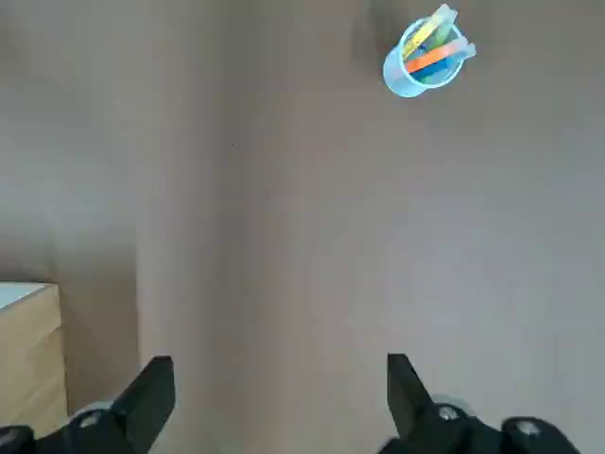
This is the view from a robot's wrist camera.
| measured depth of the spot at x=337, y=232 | 24.5 in. |
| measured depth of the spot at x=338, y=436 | 27.4 in. |
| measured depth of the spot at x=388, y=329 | 26.0 in. |
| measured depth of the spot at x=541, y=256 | 25.4 in. |
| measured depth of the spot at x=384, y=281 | 25.3 in. |
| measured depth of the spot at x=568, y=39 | 22.8 in. |
